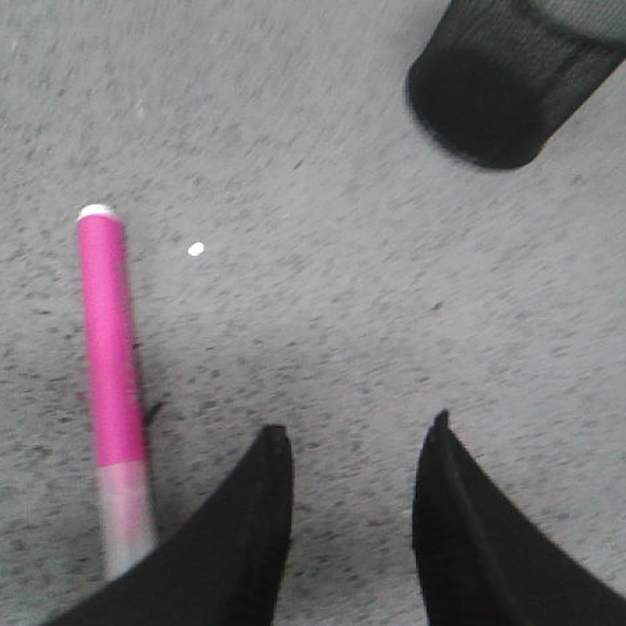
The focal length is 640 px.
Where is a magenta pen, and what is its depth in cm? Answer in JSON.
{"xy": [110, 337], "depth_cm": 23.0}
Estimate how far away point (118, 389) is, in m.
0.224
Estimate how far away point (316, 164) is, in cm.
29.9
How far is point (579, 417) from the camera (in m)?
0.289
